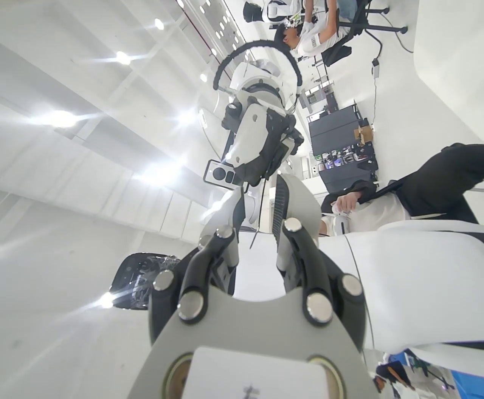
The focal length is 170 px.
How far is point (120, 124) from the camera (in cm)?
403.9
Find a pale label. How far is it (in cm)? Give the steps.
Position in the image: (248, 378)
Endpoints: (188, 373), (326, 373)
Size in the image = 326 − 188 = 138 px
Actual size ≈ 3.7 cm
Distance = focal length × actual size / size in the image = 170 × 3.7 / 138 = 4.6 cm
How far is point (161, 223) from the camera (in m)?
4.64
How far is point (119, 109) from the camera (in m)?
3.98
